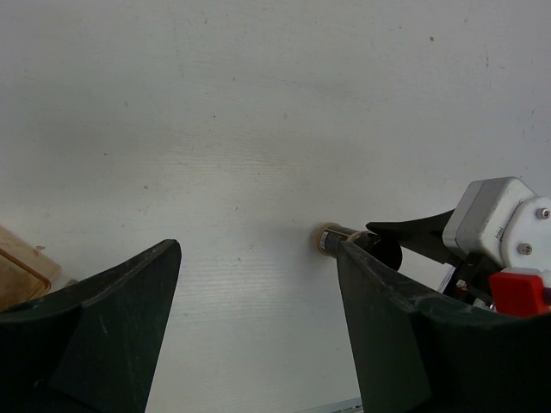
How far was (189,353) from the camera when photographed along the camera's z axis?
1.159ft

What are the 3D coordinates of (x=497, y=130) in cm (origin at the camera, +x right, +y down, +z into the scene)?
(35.0, -12.2, 51.2)

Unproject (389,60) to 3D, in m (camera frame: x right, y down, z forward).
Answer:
(0.156, -0.193, 0.434)

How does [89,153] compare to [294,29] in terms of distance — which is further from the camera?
[294,29]

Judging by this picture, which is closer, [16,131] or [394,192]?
[16,131]

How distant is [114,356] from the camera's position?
9.0cm

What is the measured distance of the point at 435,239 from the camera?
25.4 cm

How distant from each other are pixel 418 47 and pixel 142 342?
49.4 centimetres

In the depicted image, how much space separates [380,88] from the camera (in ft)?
1.411

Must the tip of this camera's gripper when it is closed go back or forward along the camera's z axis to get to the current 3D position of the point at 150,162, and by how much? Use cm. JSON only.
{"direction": "forward", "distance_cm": 18.3}

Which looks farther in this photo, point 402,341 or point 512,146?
point 512,146

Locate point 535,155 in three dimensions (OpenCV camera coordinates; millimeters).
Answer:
(438, -90, 549)

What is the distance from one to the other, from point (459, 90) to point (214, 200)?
0.387 metres

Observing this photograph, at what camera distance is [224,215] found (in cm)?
36.2

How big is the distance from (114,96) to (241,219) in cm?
17.3

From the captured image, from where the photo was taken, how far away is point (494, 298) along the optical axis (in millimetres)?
160

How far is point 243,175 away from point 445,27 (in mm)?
364

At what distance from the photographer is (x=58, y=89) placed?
301 mm

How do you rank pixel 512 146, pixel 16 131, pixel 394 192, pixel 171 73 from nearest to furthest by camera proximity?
pixel 16 131 → pixel 171 73 → pixel 394 192 → pixel 512 146

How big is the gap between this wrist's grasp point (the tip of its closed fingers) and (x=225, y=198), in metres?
0.218

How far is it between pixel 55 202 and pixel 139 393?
0.845 feet

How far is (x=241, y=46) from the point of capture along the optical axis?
0.362 metres

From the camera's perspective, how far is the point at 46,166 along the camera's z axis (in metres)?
0.300

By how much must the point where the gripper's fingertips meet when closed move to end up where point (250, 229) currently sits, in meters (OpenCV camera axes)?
(-0.015, 0.005, 0.223)

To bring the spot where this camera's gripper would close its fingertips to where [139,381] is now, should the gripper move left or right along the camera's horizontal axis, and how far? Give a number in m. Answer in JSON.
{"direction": "left", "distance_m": 0.036}

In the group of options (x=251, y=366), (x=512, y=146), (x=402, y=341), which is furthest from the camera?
(x=512, y=146)

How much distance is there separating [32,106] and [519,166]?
656mm
